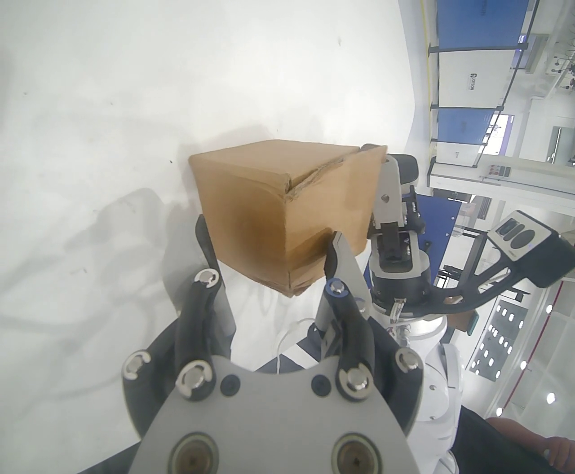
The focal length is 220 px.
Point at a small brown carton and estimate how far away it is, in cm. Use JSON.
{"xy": [250, 193], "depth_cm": 10.7}
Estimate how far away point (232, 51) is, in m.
0.14
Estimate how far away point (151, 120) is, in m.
0.11
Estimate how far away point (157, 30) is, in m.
0.10
